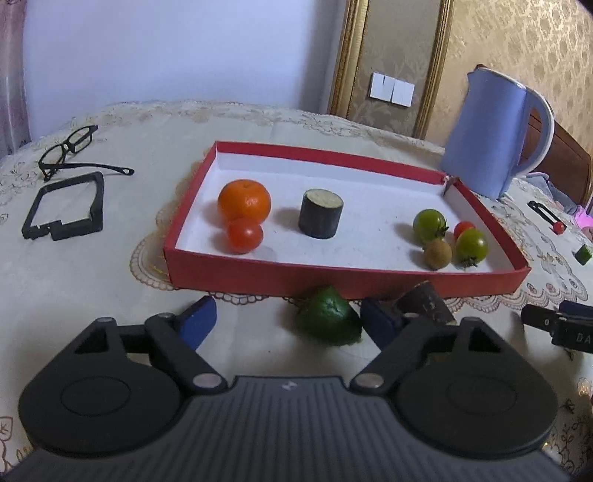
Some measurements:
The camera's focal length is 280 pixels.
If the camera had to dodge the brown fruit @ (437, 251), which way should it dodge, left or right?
left

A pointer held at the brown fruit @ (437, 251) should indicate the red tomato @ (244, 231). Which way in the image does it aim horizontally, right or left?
left

